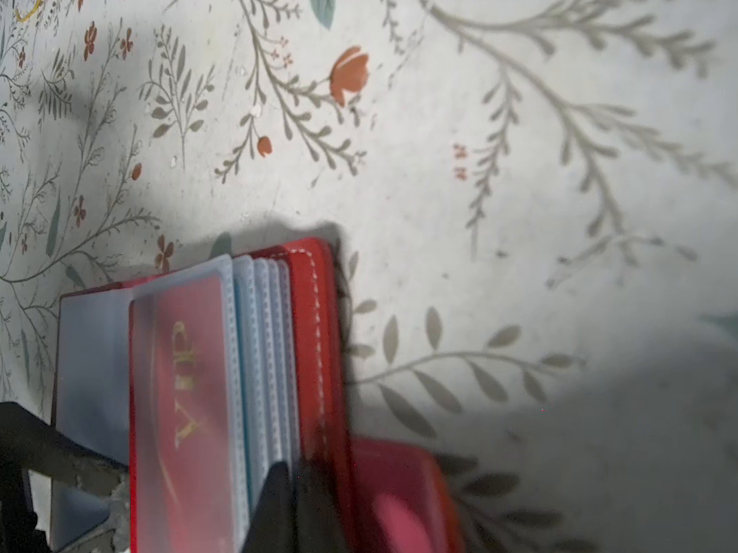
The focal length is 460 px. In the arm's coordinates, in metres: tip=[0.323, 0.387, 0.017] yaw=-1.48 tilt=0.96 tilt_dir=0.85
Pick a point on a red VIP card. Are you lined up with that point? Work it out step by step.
Red VIP card: at (187, 456)
Going straight down, the gripper lands at: (325, 483)
Offset right in the image ~ -0.023 m
Offset up in the image ~ 0.004 m
Image right, in the arm's axes = (cos(yaw), sin(yaw)) = (cos(-1.48), sin(-1.48)) = (0.091, -0.996)
Image up, in the arm's axes = (-sin(yaw), cos(yaw)) = (0.996, 0.091)
Move = offset right * image right + offset up * image up = -0.023 * (0.091, -0.996) + 0.004 * (0.996, 0.091) = (0.002, 0.023) m
Goal = tip + move = (0.323, 0.387) + (0.002, 0.023) = (0.325, 0.410) m
Length of the move = sqrt(0.002**2 + 0.023**2) = 0.023 m
Lined up (within 0.02 m)? 0.023 >= 0.02, so no
